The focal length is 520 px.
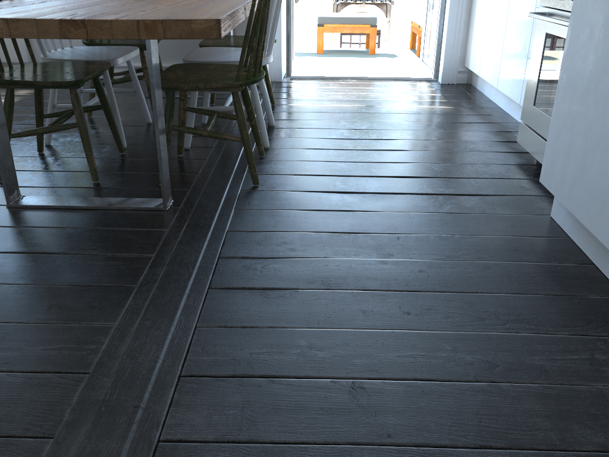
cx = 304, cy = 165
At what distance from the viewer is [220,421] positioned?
1.08 metres

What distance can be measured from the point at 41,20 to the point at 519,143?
213cm

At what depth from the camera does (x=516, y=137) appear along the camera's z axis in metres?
2.86

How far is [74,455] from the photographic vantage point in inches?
39.3

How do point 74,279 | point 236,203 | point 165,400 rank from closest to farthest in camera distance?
point 165,400
point 74,279
point 236,203

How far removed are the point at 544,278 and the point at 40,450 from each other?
138cm

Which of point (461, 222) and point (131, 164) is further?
point (131, 164)

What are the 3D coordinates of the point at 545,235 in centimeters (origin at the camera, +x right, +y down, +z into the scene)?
(85, 24, 184)

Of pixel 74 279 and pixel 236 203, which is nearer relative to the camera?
pixel 74 279

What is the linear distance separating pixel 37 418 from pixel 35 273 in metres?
0.60

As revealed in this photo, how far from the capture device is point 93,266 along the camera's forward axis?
1.63 metres

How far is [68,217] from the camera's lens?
193 cm

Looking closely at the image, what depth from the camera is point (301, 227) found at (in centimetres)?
187

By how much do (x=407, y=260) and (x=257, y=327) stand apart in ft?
1.81

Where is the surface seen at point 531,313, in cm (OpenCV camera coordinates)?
(62, 40, 142)

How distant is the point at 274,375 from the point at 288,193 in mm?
1006

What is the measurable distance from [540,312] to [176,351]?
0.97m

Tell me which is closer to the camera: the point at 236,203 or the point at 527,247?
the point at 527,247

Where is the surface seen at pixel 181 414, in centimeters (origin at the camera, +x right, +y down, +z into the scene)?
(-26, 52, 110)

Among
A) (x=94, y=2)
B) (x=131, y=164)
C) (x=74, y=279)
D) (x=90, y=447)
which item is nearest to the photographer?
(x=90, y=447)

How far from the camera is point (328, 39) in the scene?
39.8ft

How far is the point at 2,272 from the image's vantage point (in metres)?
1.59

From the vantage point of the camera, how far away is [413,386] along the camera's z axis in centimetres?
118
